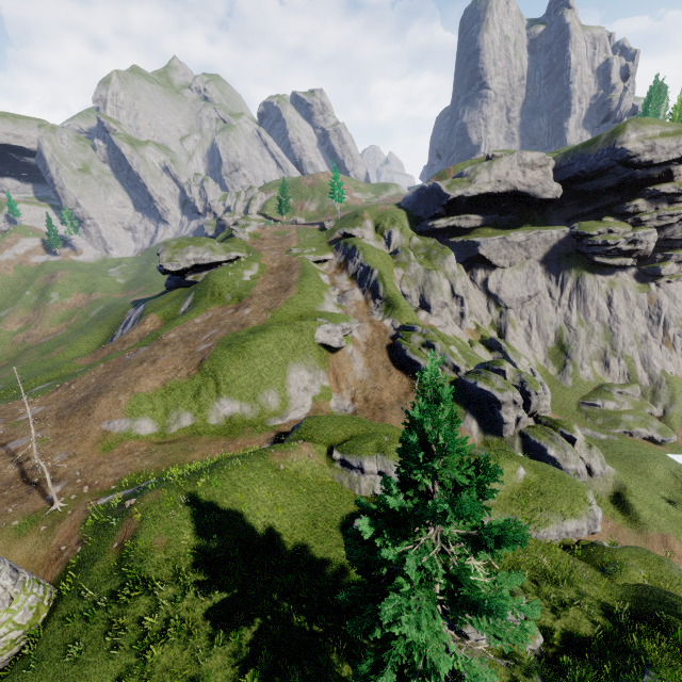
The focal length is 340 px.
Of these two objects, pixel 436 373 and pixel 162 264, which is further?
pixel 162 264

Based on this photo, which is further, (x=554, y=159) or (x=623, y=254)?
(x=554, y=159)

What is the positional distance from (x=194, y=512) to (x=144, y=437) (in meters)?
13.2

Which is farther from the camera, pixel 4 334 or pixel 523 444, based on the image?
pixel 4 334

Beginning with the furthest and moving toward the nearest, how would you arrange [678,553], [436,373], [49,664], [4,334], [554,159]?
[4,334] → [554,159] → [678,553] → [49,664] → [436,373]

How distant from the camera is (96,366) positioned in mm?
35812

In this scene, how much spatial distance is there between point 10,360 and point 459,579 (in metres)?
82.7

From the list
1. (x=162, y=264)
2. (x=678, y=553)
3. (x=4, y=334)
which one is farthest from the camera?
(x=4, y=334)

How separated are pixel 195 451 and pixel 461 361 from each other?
26.1m

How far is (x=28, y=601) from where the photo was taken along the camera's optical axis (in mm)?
14492

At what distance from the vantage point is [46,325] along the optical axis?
69.4 meters

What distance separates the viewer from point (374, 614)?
9.02 m

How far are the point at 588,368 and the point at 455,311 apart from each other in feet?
82.3

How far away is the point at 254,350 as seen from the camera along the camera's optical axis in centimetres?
3275

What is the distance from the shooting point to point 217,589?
48.2ft

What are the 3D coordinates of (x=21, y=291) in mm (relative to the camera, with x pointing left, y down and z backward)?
(71365, -11080, -76250)

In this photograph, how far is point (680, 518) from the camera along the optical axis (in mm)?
26891

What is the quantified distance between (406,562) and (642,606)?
14.4 m

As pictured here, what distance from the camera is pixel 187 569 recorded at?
15.2 m

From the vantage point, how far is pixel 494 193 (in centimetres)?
5931

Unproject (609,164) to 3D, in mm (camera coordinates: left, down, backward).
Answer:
(-43423, -28575, -55250)

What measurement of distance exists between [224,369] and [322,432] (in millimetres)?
12403

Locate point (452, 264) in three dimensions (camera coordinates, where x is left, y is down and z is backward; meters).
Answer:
(-18.56, -12.70, -56.84)
